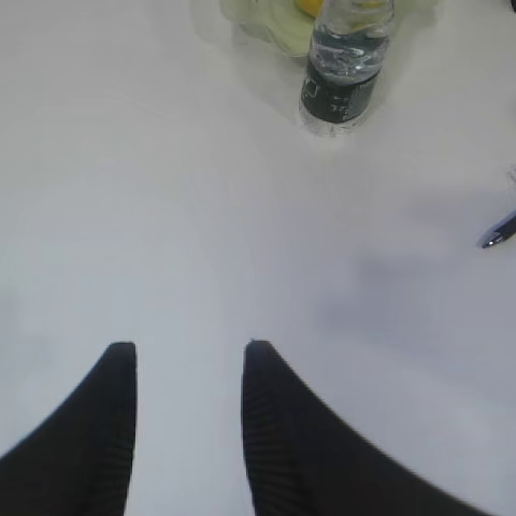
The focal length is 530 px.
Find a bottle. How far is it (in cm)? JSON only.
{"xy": [349, 38], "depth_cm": 39.3}
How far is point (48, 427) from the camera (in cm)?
8.2
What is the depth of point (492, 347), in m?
0.411
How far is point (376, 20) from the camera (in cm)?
38.3
